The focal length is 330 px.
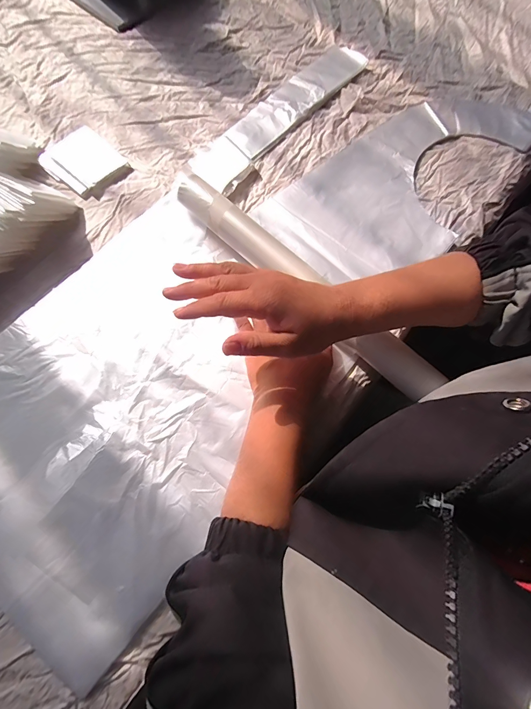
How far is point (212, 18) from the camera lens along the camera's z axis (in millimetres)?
525

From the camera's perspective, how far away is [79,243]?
15.71 inches

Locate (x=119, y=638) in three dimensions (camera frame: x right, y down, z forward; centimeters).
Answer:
(-12.4, 24.0, 28.0)

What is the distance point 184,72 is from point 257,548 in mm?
619

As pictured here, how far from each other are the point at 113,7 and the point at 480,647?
0.837 meters

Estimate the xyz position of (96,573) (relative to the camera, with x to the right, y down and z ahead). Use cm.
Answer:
(-15.0, 19.4, 29.3)

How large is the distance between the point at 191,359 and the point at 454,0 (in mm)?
736

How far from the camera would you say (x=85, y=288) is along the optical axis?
14.91 inches

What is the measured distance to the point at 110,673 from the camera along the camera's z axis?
276 millimetres

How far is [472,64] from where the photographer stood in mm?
503

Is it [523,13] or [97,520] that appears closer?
[97,520]

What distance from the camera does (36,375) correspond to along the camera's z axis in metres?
0.347

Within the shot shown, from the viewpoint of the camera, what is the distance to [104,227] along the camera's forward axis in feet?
1.325

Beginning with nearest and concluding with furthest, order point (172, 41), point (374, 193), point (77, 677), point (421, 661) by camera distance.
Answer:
point (421, 661) → point (77, 677) → point (374, 193) → point (172, 41)

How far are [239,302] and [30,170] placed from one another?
39.1 cm

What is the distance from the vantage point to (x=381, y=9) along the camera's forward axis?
539 millimetres

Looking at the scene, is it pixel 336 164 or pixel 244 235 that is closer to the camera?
pixel 244 235

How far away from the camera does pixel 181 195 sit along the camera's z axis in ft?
1.281

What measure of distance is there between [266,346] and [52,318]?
26.4 cm

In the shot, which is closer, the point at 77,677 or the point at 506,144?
the point at 77,677

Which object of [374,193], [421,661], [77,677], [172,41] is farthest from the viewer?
[172,41]

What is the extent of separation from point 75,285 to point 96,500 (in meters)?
0.233

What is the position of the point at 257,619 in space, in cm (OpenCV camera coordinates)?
(-0.5, 15.3, 19.1)
